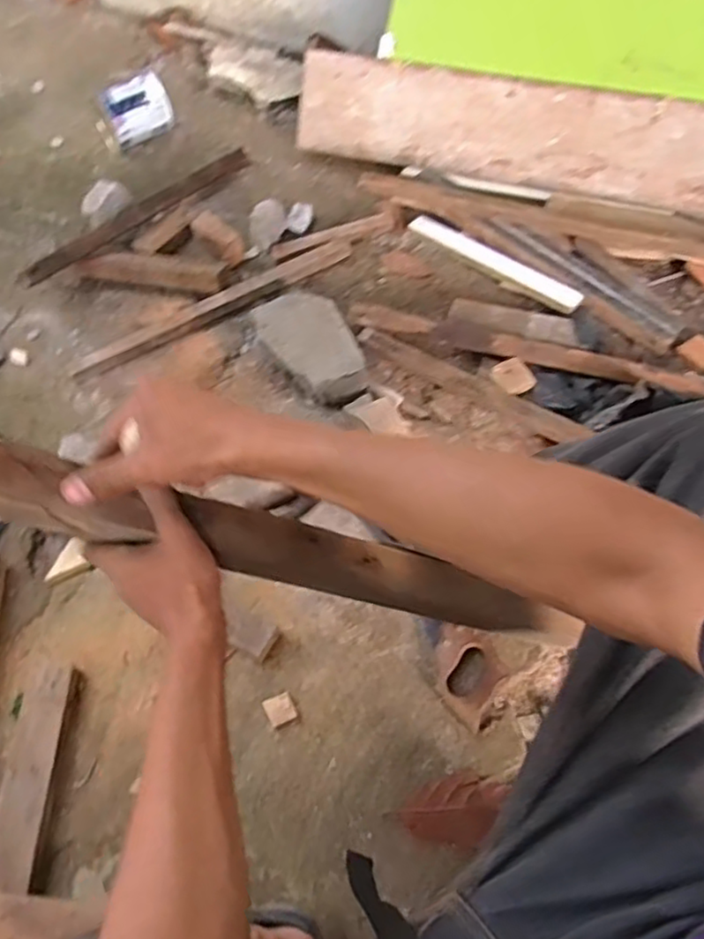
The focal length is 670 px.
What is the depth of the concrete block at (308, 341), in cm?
113.0
